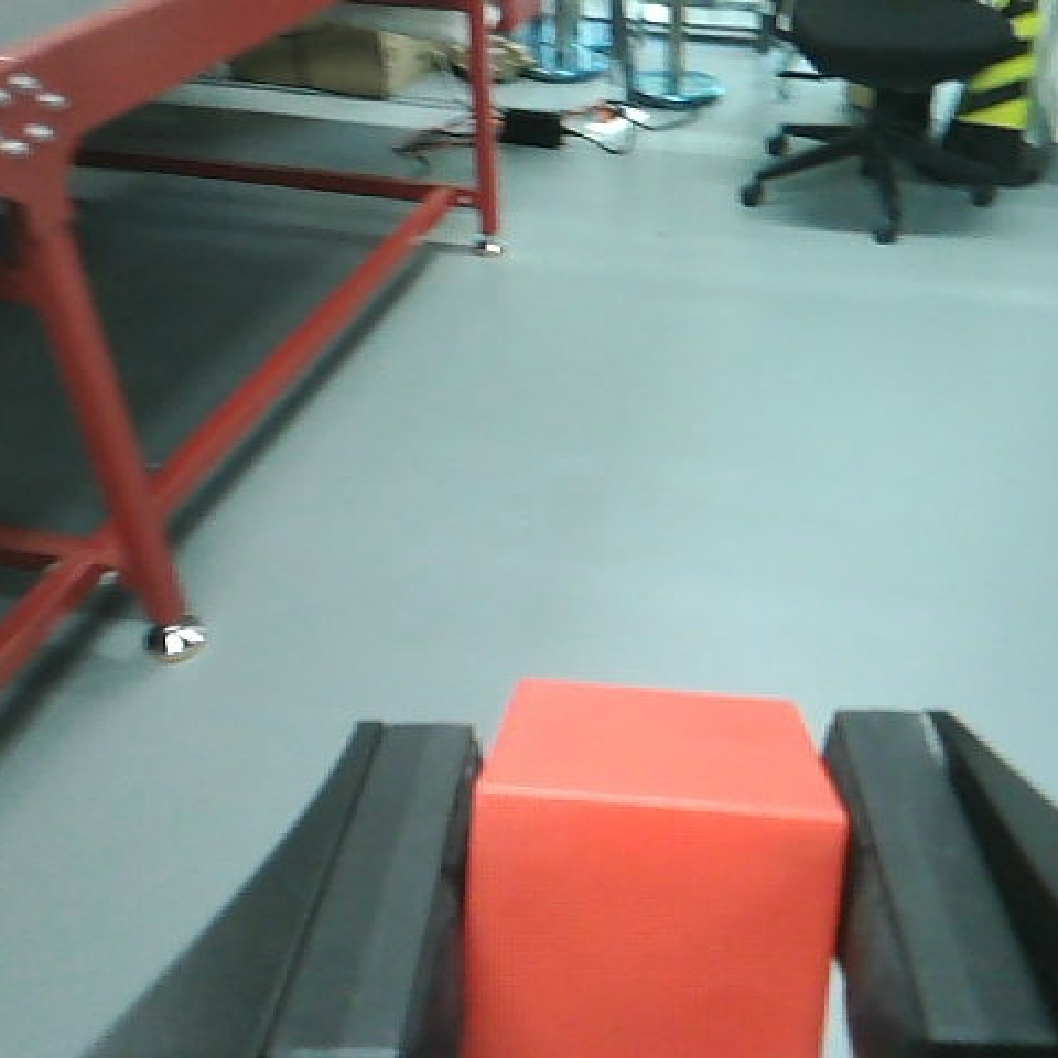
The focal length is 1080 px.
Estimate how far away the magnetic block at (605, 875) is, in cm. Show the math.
Actual size ≈ 3.4 cm
Opposite edges: (465, 865), (841, 892)
Apparent size = √((841 - 465)² + (892 - 865)²) = 377 px
Distance = focal length · actual size / apparent size = 1080 · 3.4 / 377 = 9.7 cm
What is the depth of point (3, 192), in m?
1.04
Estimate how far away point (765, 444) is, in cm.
193.8
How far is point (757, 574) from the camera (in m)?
1.65
